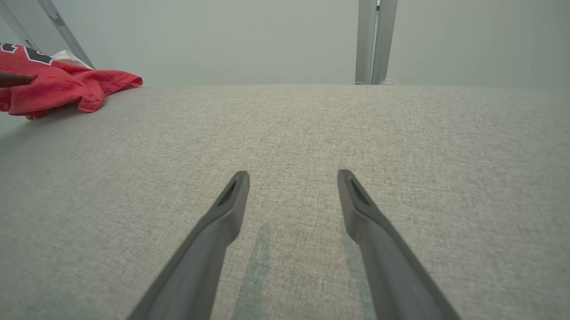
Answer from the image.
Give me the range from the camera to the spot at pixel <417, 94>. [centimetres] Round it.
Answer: 24
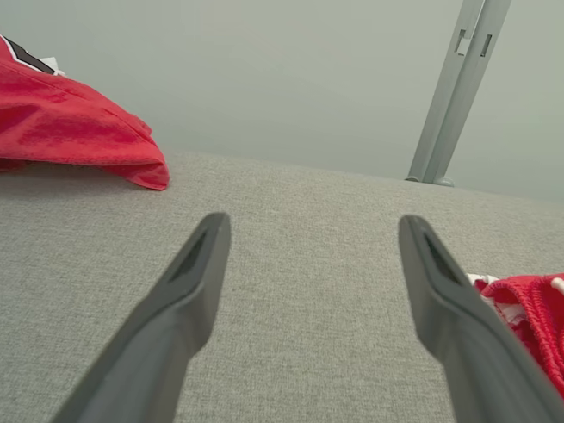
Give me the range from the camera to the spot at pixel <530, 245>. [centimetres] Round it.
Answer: 37
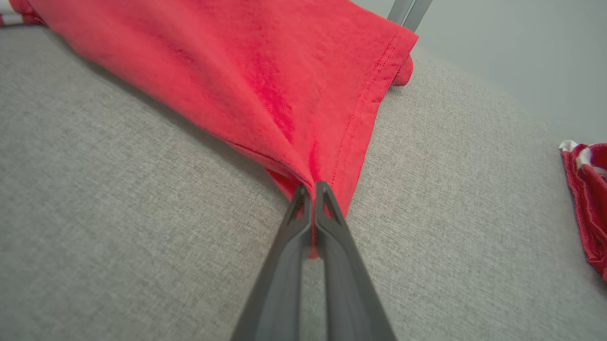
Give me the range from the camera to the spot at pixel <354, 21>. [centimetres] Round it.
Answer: 17
